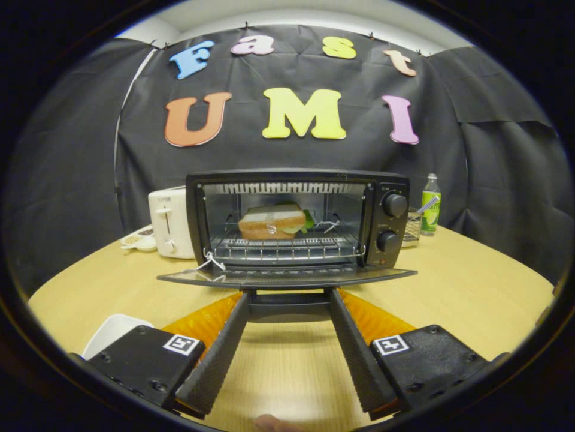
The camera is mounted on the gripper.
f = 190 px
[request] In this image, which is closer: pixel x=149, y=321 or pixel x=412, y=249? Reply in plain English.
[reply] Going with pixel x=149, y=321.
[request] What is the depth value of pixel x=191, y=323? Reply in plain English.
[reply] Close to 8.7 centimeters.
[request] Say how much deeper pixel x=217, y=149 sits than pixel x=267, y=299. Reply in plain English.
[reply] 52.7 centimeters.
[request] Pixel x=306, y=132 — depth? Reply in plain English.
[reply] The depth is 68.2 centimeters.
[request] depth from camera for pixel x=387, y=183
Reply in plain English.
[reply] The camera is 23.9 centimeters from pixel x=387, y=183.
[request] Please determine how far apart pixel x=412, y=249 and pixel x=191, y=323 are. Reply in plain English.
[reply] approx 44.5 centimeters
